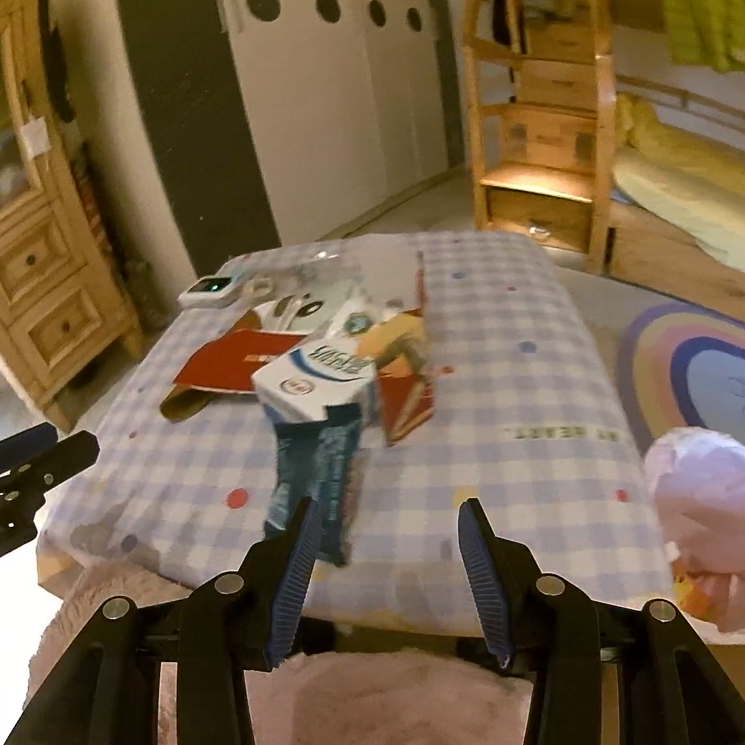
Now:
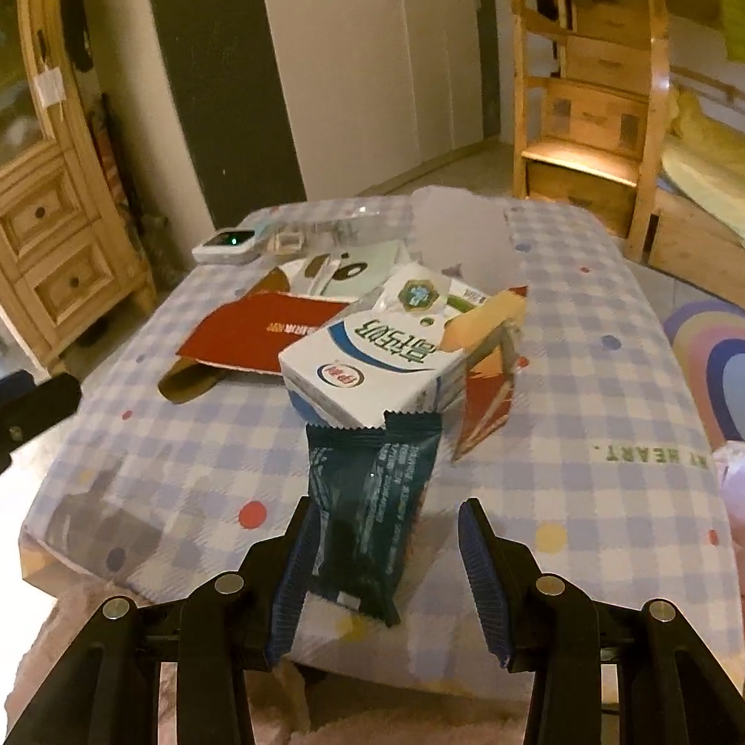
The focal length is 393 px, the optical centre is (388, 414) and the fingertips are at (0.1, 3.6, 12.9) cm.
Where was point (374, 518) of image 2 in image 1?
[321, 481]
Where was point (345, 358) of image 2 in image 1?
[300, 374]
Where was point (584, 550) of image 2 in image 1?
[493, 507]
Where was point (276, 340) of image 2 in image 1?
[251, 366]
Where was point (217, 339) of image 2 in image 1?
[205, 369]
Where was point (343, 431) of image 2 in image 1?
[299, 425]
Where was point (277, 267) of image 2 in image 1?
[251, 309]
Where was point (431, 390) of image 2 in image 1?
[365, 394]
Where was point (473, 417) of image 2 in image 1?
[391, 408]
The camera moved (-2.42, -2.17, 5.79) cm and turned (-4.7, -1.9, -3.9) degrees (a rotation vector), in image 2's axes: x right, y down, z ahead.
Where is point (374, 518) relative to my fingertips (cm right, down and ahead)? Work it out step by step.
Same point in image 1: (321, 481)
Lens distortion: small
Without the rotation = (321, 481) rotated by (4.7, 1.9, 3.9) degrees = (332, 444)
Parallax in y = 444 - 518 = -74 px
Pixels from centre = 444 - 414 = 30 px
Depth = (focal length · move down - pixels from centre · move ahead) / parallax = (393 · (-2.17) - 30 · 5.79) / (-74) = (-852.81 - 173.7) / (-74) = -1026.51 / (-74) = 13.9 cm
Right of the camera = (x - centre x) · depth / focal length = (374 - 388) · 13.9 / 393 = -0.5 cm
Down from the camera = (y - centre y) · depth / focal length = (518 - 414) · 13.9 / 393 = 3.7 cm
From the fingertips = (right, down, depth) - fingertips = (-0.5, 3.7, 13.9) - (0.1, 3.6, 12.9) = (-0.6, 0.1, 1.0) cm
Between the fingers? maybe
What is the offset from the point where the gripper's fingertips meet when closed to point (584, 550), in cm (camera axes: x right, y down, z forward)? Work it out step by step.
Same point in image 1: (493, 507)
Lens distortion: too large to triangulate
Estimated depth ≈ 14.9 cm
Right of the camera ≈ 8.6 cm
Down from the camera ≈ 6.0 cm
From the fingertips = (right, down, depth) - fingertips = (8.6, 6.0, 14.9) - (0.1, 3.6, 12.9) = (8.5, 2.4, 2.0) cm
Between the fingers? no
